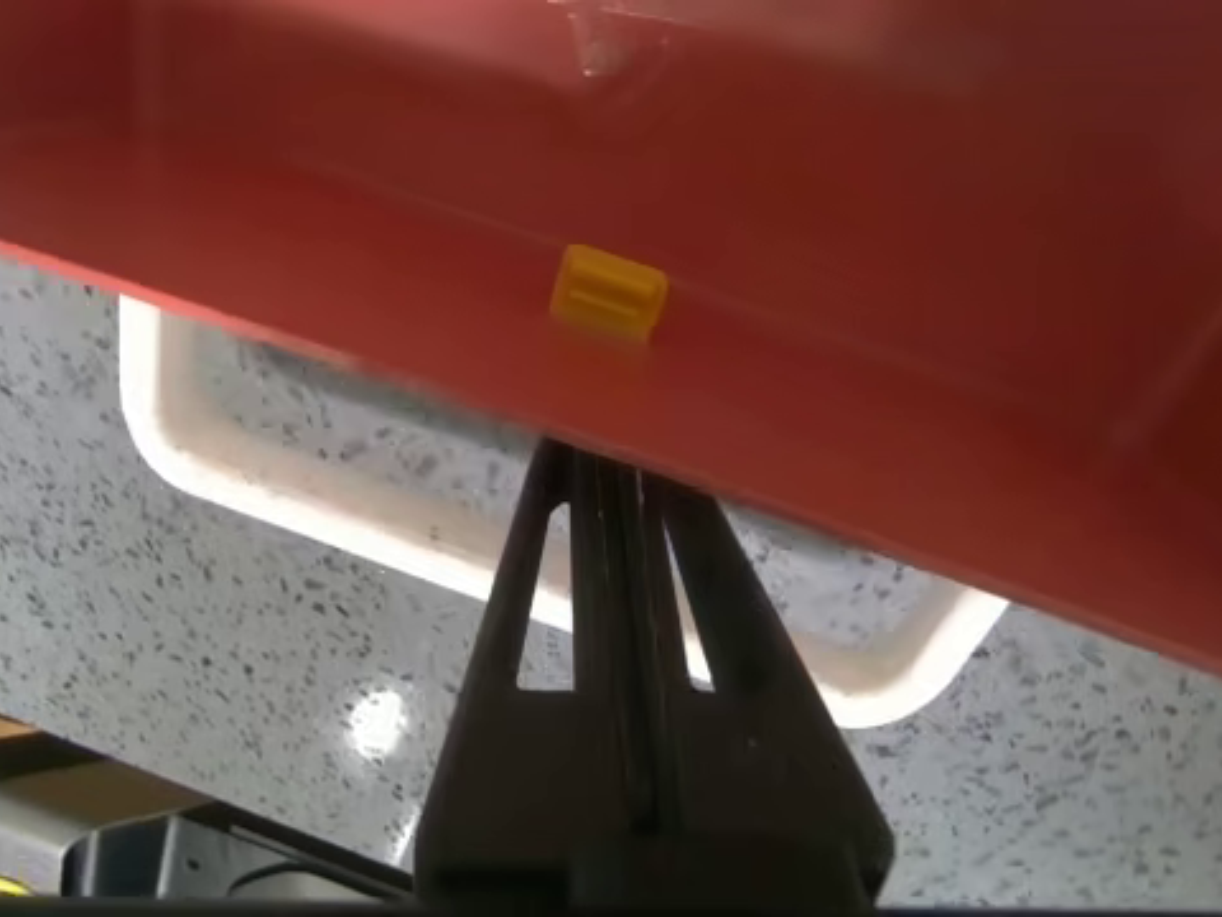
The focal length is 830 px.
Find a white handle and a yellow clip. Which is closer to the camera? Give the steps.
White handle: at (413, 533), depth ≈ 15.4 cm
Yellow clip: at (612, 289), depth ≈ 11.8 cm
Compare the depths: 11.8 < 15.4
Closer to the camera: yellow clip
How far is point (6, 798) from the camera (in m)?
0.32
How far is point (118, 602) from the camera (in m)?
0.22
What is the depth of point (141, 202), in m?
0.11
